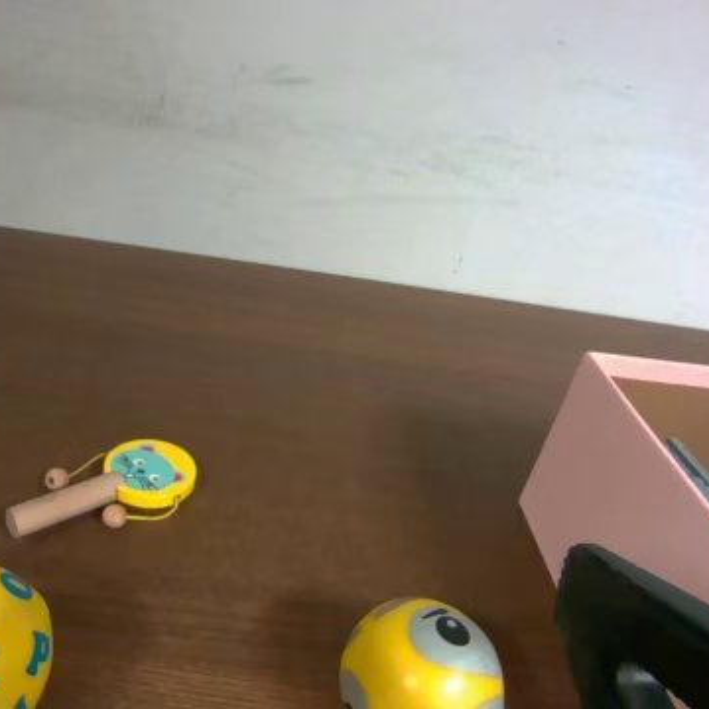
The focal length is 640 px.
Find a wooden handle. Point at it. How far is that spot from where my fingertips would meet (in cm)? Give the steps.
Where the fingertips would meet: at (254, 582), depth ~ 9.5 cm
Wooden handle: at (58, 505), depth ~ 30.7 cm
Forward = object depth - fingertip depth = 30.7 - 9.5 = 21.2 cm
Right of the fingertips ~ -9.7 cm
Down from the fingertips ~ 3.8 cm
Total distance = sqrt(forward**2 + right**2 + down**2) = sqrt(21.2**2 + (-9.7)**2 + 3.8**2) = 23.6 cm
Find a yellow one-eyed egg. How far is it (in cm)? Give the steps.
Pixel: (418, 658)
Opposite edges: (343, 653), (497, 653)
Span in the image = 497 - 343 = 154 px
Actual span ~ 5.4 cm
Distance = focal length * actual span / span in the image = 640 * 5.4 / 154 = 22.4 cm
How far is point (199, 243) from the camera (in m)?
0.620
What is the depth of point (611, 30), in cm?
50.0
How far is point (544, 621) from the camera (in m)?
0.304
